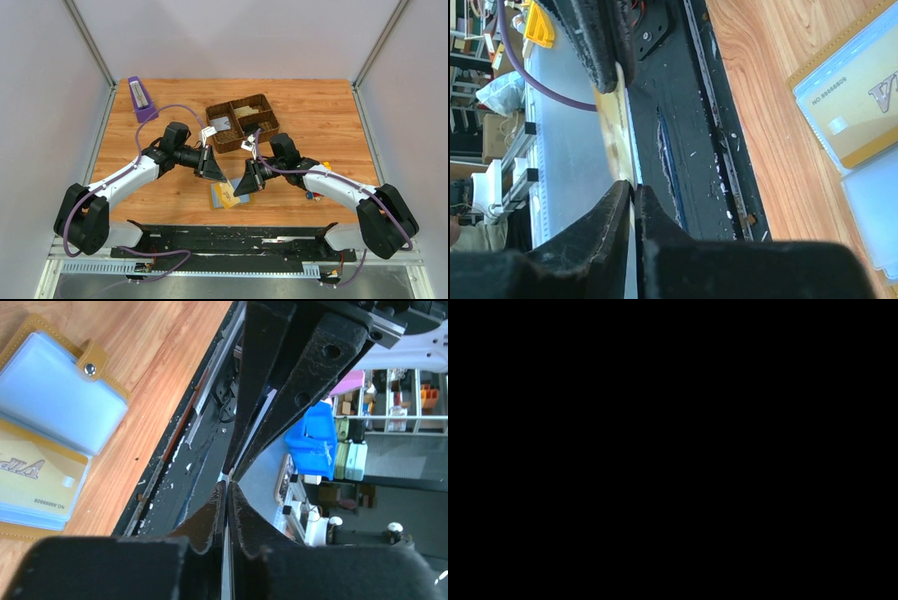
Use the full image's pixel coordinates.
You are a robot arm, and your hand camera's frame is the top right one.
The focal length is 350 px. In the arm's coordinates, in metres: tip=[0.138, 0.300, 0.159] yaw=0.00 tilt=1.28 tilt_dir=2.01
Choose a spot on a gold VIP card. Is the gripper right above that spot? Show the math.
Gold VIP card: pixel (890, 87)
Spot straight below the gripper: (823, 196)
Offset right in the picture ≈ 0.052 m
Offset up in the picture ≈ 0.057 m
Picture right, in the arm's axes = (cos(yaw), sin(yaw)) = (cos(0.00), sin(0.00)) = (1.000, 0.000)
Picture up, in the arm's axes = (-sin(yaw), cos(yaw)) = (0.000, 1.000)
Move = offset right · picture right + offset up · picture up = 0.052 · (1.000, 0.000) + 0.057 · (0.000, 1.000) = (0.052, 0.057) m
Target = tip + move = (0.138, 0.300) + (0.052, 0.057) = (0.190, 0.357) m
Length of the move = √(0.052² + 0.057²) = 0.077 m
Lined up (within 0.02 m)? 0.077 ≥ 0.02, so no
